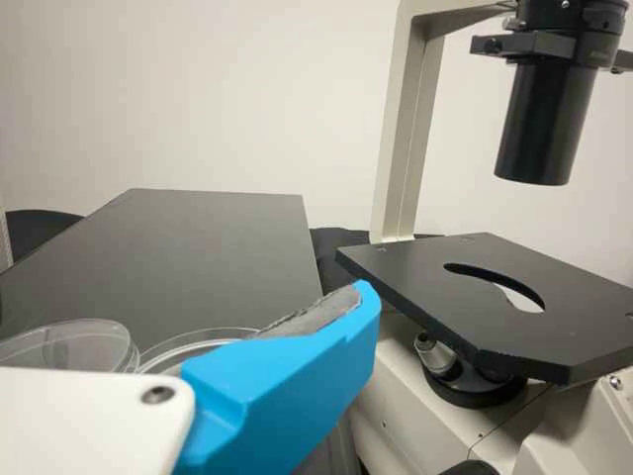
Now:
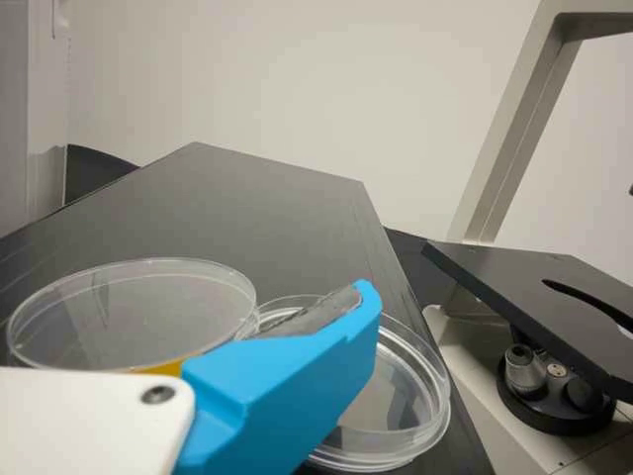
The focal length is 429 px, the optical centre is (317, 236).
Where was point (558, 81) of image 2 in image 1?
[432, 77]
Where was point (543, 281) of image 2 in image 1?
[445, 266]
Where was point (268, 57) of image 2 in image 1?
[200, 88]
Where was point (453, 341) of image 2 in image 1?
[386, 336]
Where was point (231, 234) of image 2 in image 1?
[147, 279]
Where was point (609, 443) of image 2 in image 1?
[525, 407]
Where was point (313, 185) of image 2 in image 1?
[246, 209]
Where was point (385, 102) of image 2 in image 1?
[321, 109]
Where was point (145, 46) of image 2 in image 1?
[79, 99]
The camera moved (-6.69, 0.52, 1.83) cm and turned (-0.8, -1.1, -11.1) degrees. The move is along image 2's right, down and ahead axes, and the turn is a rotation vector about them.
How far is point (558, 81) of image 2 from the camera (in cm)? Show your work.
In image 1: (432, 77)
Lens distortion: small
Corrected for the turn = (432, 77) rotated by (0.8, 1.1, 11.1) degrees = (471, 95)
Parallax in x = 471 - 558 = -87 px
Pixels from centre = 471 - 317 = 154 px
Depth = (focal length × move right - pixels from centre × move ahead) / parallax = (429 × (-6.69) - 154 × 1.83) / (-87) = (-2870.01 - 281.82) / (-87) = -3151.83 / (-87) = 36.2 cm
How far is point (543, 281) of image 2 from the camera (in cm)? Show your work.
In image 1: (445, 266)
Lens distortion: small
Corrected for the turn = (445, 266) rotated by (0.8, 1.1, 11.1) degrees = (446, 285)
Parallax in x = 446 - 543 = -97 px
Pixels from centre = 446 - 317 = 129 px
Depth = (focal length × move right - pixels from centre × move ahead) / parallax = (429 × (-6.69) - 129 × 1.83) / (-97) = (-2870.01 - 236.07) / (-97) = -3106.08 / (-97) = 32.0 cm
